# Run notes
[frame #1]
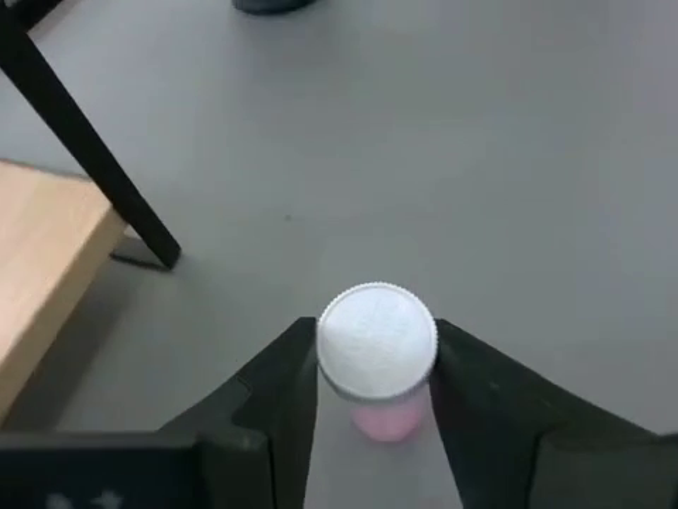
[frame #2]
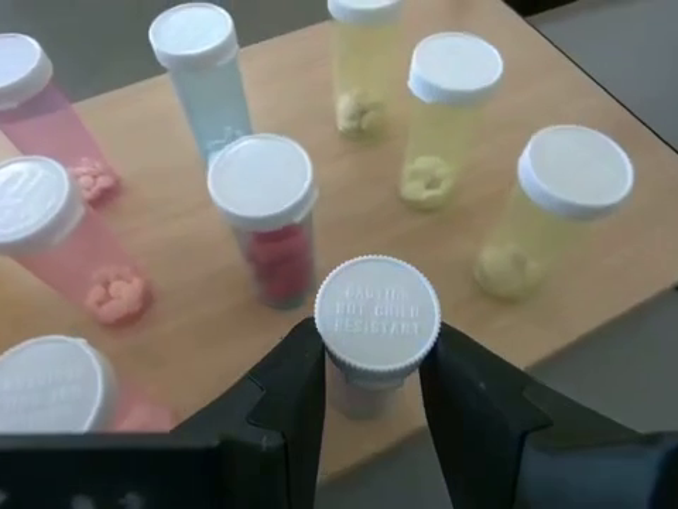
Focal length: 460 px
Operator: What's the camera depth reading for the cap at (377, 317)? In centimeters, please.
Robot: 9.7 cm
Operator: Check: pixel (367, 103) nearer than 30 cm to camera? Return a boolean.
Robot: true
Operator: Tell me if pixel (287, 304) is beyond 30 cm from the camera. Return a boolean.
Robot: false
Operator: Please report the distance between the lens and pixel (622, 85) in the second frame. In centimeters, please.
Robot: 28.7 cm
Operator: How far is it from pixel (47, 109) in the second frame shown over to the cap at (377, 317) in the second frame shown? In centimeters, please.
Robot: 12.8 cm
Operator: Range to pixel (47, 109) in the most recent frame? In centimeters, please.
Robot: 14.5 cm
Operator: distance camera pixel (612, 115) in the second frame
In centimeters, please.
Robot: 21.1 cm
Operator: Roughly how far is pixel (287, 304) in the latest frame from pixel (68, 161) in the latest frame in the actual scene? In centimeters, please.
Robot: 9.8 cm
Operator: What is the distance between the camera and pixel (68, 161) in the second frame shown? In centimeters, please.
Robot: 16.8 cm
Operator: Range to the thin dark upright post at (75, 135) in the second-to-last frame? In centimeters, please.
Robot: 12.9 cm
